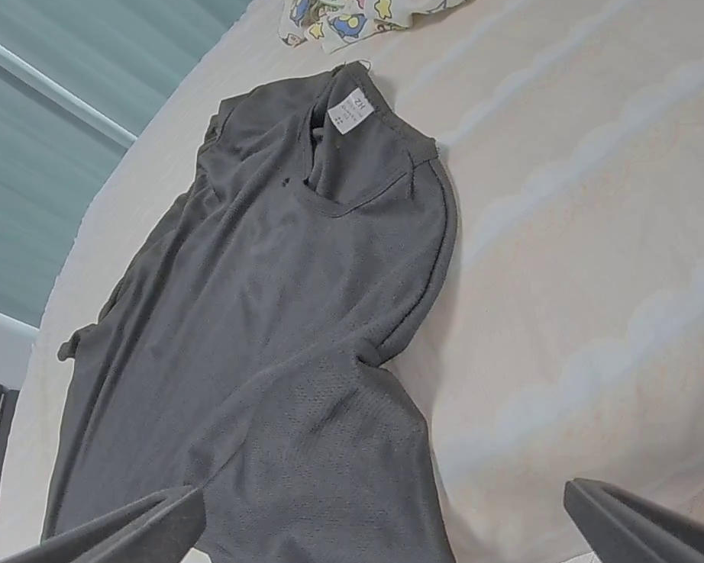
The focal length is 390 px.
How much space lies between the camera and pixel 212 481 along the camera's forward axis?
199 mm

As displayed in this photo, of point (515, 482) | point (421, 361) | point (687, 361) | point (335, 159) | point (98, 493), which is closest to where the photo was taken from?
point (687, 361)

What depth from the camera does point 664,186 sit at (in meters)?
0.12

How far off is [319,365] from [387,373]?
0.04 m

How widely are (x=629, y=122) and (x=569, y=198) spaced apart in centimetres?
4.8

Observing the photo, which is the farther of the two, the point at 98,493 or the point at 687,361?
the point at 98,493

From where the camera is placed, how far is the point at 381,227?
0.711ft

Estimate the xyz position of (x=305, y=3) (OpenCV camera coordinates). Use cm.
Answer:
(-6.2, -34.6, 43.3)

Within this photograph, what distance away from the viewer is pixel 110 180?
4.337 feet

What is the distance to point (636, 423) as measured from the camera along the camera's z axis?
11.0cm

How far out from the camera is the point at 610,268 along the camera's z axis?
0.13m

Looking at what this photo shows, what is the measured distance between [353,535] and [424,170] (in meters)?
0.18

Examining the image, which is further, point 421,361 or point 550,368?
point 421,361

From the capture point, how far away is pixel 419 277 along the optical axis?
18.0 cm

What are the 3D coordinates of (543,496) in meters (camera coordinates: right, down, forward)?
(0.067, 0.076, 0.119)

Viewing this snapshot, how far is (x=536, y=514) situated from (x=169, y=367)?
29.1 cm

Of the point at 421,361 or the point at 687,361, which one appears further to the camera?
the point at 421,361

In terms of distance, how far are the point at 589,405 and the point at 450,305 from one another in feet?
0.23

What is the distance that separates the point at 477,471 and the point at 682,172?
14.1 cm

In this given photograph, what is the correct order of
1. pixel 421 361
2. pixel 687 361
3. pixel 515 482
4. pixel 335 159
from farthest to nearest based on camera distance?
pixel 335 159, pixel 421 361, pixel 515 482, pixel 687 361

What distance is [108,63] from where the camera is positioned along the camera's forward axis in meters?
1.39

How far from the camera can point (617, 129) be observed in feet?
0.49

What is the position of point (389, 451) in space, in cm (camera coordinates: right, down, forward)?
(1.5, 6.9, 15.2)
